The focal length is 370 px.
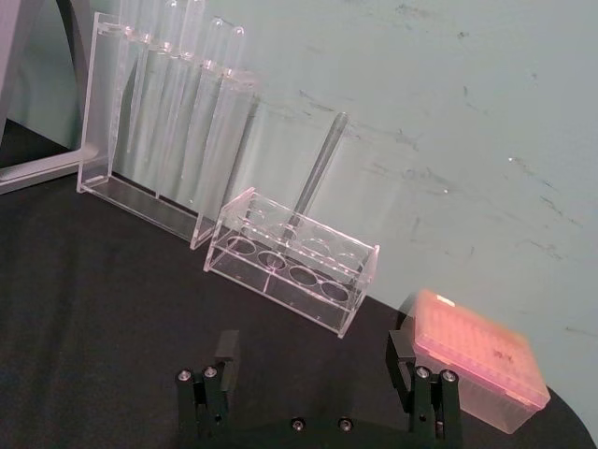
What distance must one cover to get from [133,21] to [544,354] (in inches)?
21.62

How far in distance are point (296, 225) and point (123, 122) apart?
243mm

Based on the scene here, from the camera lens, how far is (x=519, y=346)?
35.5 centimetres

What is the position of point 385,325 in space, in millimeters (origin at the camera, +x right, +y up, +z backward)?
(96, -109, -400)

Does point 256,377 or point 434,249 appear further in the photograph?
point 434,249

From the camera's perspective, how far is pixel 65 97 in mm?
467

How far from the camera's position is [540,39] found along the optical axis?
0.998 ft

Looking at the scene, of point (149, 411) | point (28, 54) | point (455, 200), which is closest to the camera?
point (149, 411)

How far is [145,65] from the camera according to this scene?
41.1cm

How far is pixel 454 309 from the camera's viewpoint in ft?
1.236

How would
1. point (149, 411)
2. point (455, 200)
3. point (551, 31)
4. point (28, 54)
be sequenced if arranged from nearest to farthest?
point (149, 411)
point (551, 31)
point (455, 200)
point (28, 54)

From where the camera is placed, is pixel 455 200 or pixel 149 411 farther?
pixel 455 200

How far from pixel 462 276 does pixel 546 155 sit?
0.471 feet

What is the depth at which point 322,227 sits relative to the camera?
413mm

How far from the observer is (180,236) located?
40.3 cm

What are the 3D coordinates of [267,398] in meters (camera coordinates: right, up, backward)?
(-0.021, -0.128, -0.269)

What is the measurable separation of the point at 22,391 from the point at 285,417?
0.165m

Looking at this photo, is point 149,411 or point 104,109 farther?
point 104,109

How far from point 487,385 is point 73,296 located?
0.347 meters

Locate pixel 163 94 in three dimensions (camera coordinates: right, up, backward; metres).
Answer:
(-0.152, 0.148, -0.419)

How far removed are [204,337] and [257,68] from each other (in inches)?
10.60

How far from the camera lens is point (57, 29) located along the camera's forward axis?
17.14 inches

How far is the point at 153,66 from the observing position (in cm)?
41.0
